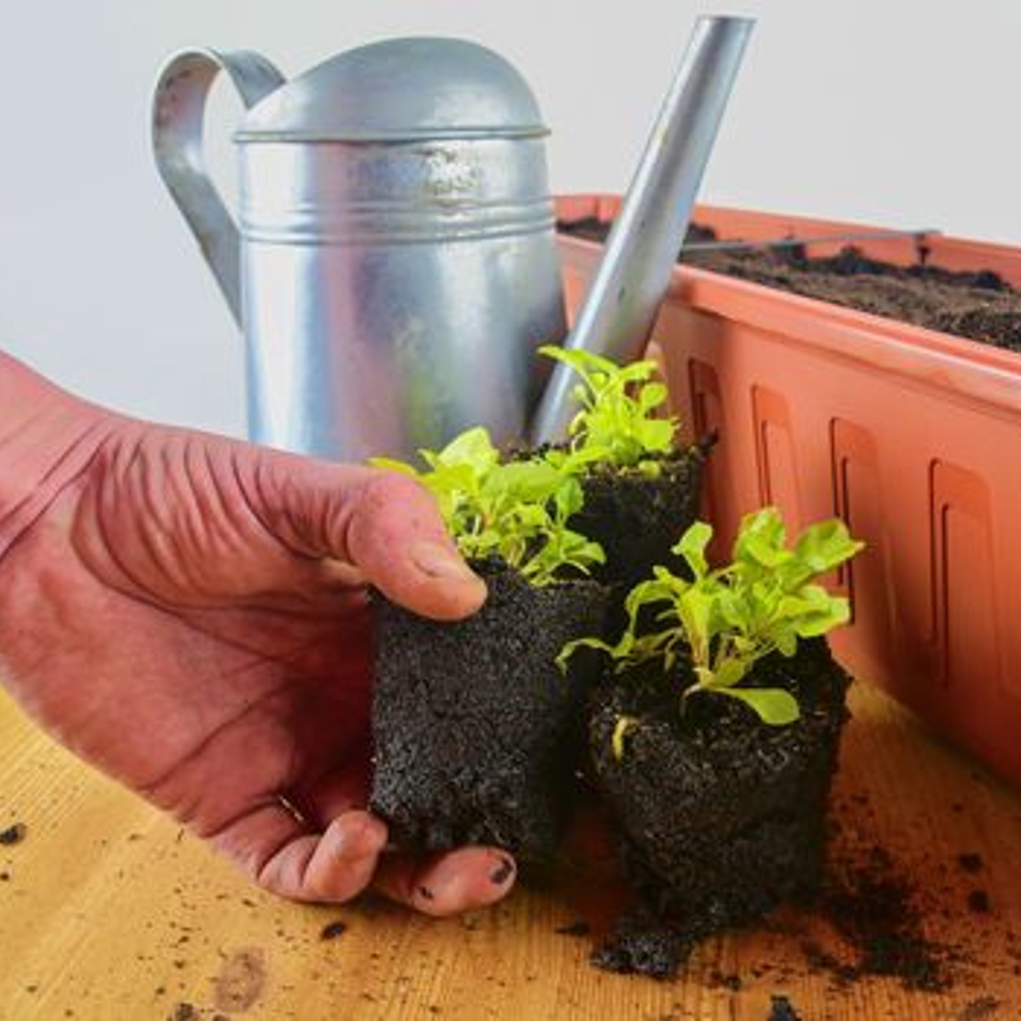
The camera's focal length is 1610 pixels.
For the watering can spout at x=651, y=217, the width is 27 mm.
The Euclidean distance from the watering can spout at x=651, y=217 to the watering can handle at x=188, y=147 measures 205 mm.
